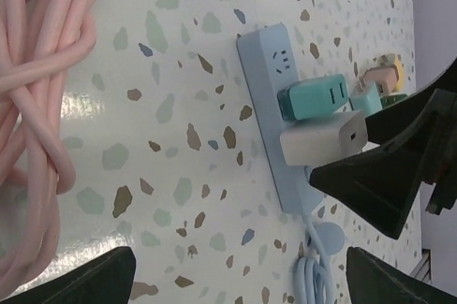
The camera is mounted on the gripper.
**Right or left: which way to slide the gripper toward the socket @ [266, 55]? Return JSON.**
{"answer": "right"}

**How much more must the gripper move forward for its fingers to be level with the socket @ [266, 55]? I need it in m. Return JSON.**
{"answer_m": 0.20}

